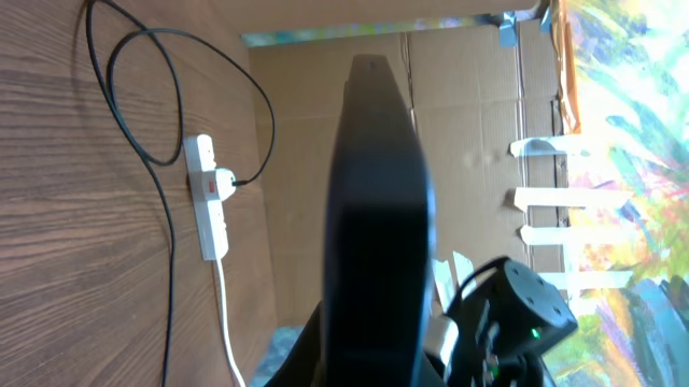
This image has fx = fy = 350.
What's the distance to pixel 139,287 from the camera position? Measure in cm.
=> 40.2 cm.
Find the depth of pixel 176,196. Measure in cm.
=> 50.3 cm.
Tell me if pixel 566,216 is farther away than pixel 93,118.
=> Yes.
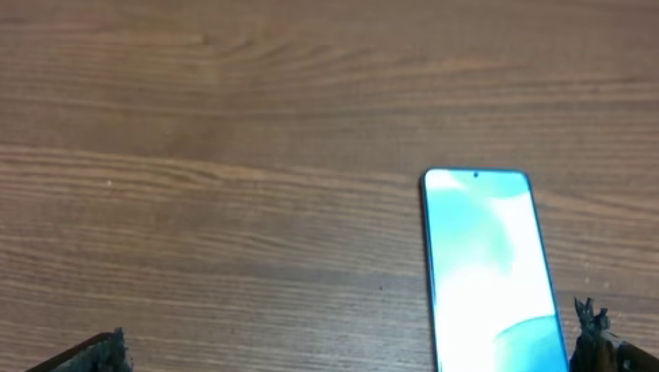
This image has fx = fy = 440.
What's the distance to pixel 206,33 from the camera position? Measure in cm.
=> 36.9 cm.
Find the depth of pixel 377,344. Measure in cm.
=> 25.3 cm.
